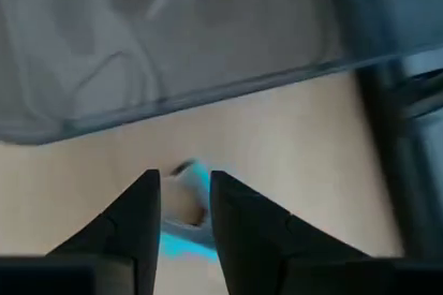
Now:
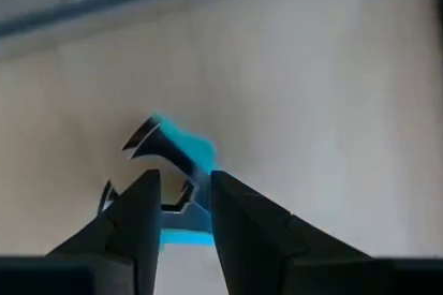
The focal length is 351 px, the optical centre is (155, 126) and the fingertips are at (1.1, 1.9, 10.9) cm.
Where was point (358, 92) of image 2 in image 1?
[312, 166]
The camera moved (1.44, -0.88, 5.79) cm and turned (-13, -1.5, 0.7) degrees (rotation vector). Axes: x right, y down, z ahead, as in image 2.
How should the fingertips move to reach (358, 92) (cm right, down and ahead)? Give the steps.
Same point in image 1: (312, 166)
Lens distortion: small
With the camera's turn undone = (312, 166) rotated by (13, 1.5, -0.7) degrees = (323, 84)
Shift in x = 323 - 358 = -35 px
Pixels from centre = 323 - 155 = 168 px
Depth = (focal length * move right - pixels from centre * move ahead) / shift = (351 * 1.44 - 168 * 5.79) / (-35) = (505.44 - 972.72) / (-35) = -467.28 / (-35) = 13.4 cm
Right of the camera = (x - centre x) * depth / focal length = (358 - 155) * 13.4 / 351 = 7.7 cm
Down from the camera = (y - centre y) * depth / focal length = (92 - 126) * 13.4 / 351 = -1.3 cm
From the fingertips = (right, down, depth) - fingertips = (7.7, -1.3, 13.4) - (1.1, 1.9, 10.9) = (6.6, -3.2, 2.5) cm
If I closed now, would that point be between the fingertips? no
